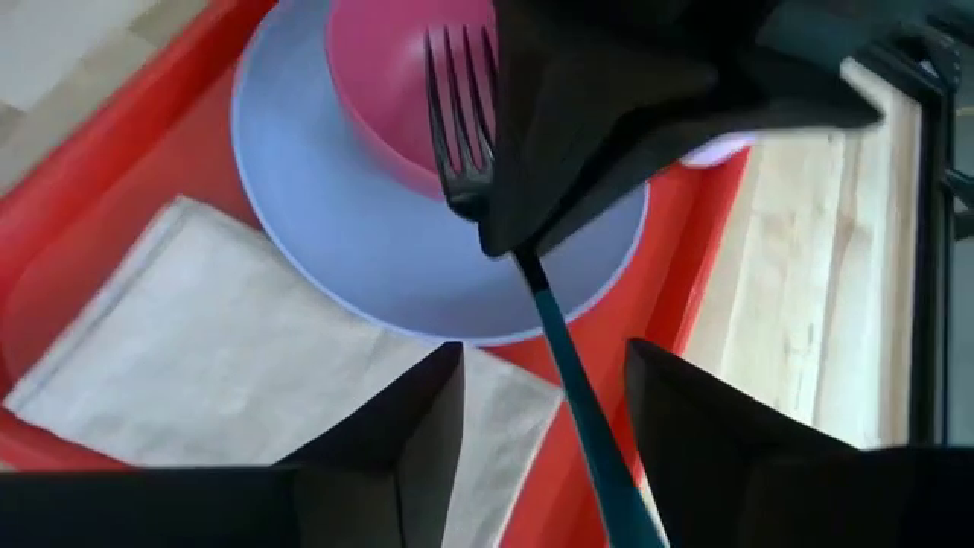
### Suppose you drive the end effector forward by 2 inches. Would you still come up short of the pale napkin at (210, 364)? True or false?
True

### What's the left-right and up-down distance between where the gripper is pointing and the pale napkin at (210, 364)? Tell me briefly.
5.9 inches left and 2.7 inches down to line up with the pale napkin at (210, 364).

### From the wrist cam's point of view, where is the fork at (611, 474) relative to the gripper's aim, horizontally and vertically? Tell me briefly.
Needs 0.3 inches right and 0.1 inches down to point at the fork at (611, 474).

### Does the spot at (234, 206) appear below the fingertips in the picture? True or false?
False.

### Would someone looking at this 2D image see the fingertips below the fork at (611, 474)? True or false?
False.

